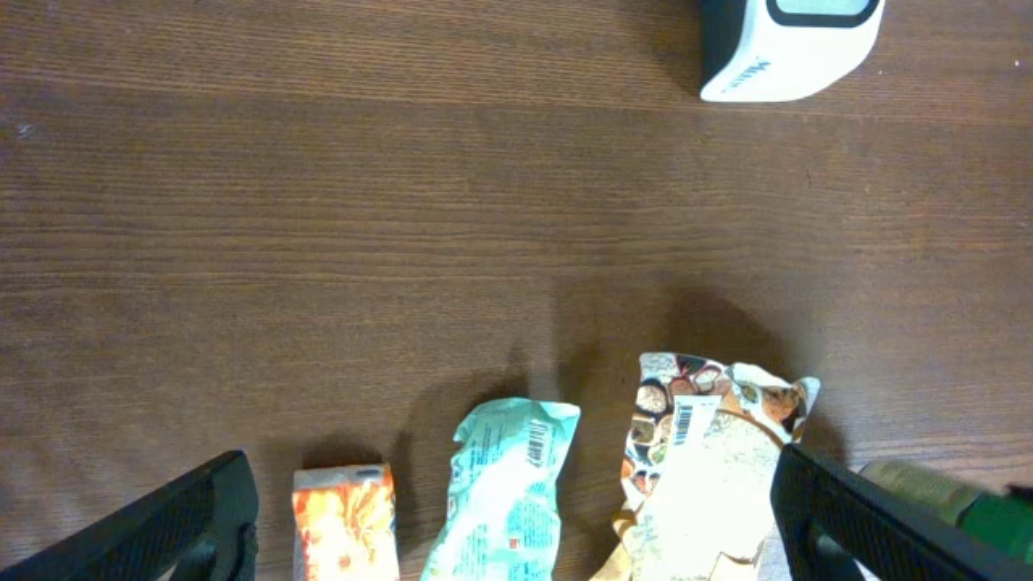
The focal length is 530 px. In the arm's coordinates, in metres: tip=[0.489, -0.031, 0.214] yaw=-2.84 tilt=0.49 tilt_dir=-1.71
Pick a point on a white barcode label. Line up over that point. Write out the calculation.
White barcode label: at (539, 428)
Where the gripper would land: (434, 342)
Gap right in the image ≈ 0.055 m
Gap up in the image ≈ -0.044 m
Image right, in the arm's axes = (cos(yaw), sin(yaw)) = (cos(-2.84), sin(-2.84)) = (-0.955, -0.297)
Image up, in the arm's axes = (-sin(yaw), cos(yaw)) = (0.297, -0.955)
Move = gap right · image right + gap up · image up = 0.055 · (-0.955, -0.297) + (-0.044) · (0.297, -0.955) = (-0.066, 0.026) m
New position = tip + move = (0.489, -0.031) + (-0.066, 0.026) = (0.423, -0.005) m
Distance to move = √((-0.066)² + 0.026²) = 0.071 m
Lined up before moving (within 0.02 m)? 0.071 ≥ 0.02, so no
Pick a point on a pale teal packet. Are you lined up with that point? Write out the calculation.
Pale teal packet: at (496, 543)
Where the gripper would land: (434, 342)
Gap right in the image ≈ 0.032 m
Gap up in the image ≈ -0.106 m
Image right, in the arm's axes = (cos(yaw), sin(yaw)) = (cos(-2.84), sin(-2.84)) = (-0.955, -0.297)
Image up, in the arm's axes = (-sin(yaw), cos(yaw)) = (0.297, -0.955)
Move = gap right · image right + gap up · image up = 0.032 · (-0.955, -0.297) + (-0.106) · (0.297, -0.955) = (-0.062, 0.092) m
New position = tip + move = (0.489, -0.031) + (-0.062, 0.092) = (0.427, 0.061) m
Distance to move = √((-0.062)² + 0.092²) = 0.111 m
Lined up (within 0.02 m)? 0.111 ≥ 0.02, so no
